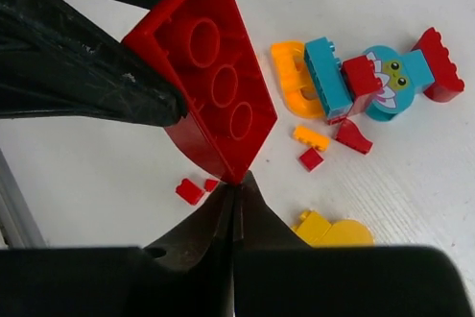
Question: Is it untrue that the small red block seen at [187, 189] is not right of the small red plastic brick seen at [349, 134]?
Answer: No.

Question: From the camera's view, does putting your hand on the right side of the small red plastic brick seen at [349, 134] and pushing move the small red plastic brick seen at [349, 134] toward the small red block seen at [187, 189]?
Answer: Yes.

